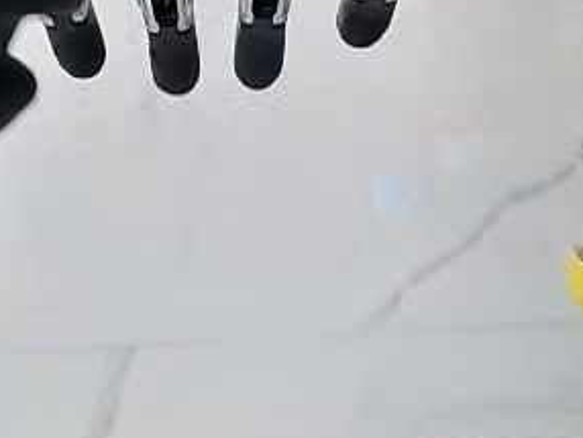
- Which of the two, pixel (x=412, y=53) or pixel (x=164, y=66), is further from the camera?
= pixel (x=412, y=53)
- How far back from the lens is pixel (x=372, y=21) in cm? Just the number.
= 18.4
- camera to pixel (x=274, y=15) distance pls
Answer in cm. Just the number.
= 17.0
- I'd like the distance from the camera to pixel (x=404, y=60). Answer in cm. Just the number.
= 82.1
